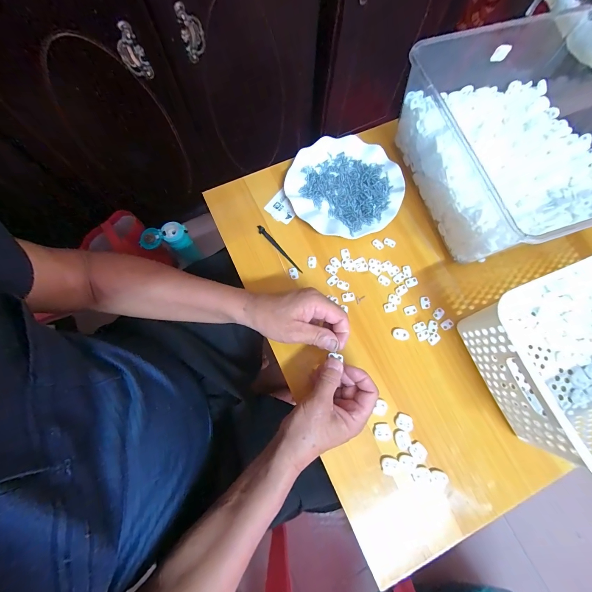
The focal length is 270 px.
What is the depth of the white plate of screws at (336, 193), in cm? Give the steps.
Opposite edges: (283, 187), (405, 187)
Actual size across the line of sight ≈ 20.1 cm
Apparent size = 405 − 283 = 122 px
Distance = focal length × actual size / apparent size = 270 × 20.1 / 122 = 44.5 cm
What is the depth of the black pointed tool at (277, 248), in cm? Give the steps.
Opposite edges: (257, 226), (302, 271)
Actual size across the line of sight ≈ 10.1 cm
Apparent size = √((302 − 257)² + (271 − 226)²) = 64 px
Distance = focal length × actual size / apparent size = 270 × 10.1 / 64 = 42.6 cm
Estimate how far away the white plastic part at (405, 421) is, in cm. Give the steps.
Opposite edges: (404, 413), (404, 431)
Actual size across the line of sight ≈ 2.4 cm
Apparent size = 431 − 413 = 18 px
Distance = focal length × actual size / apparent size = 270 × 2.4 / 18 = 36.0 cm
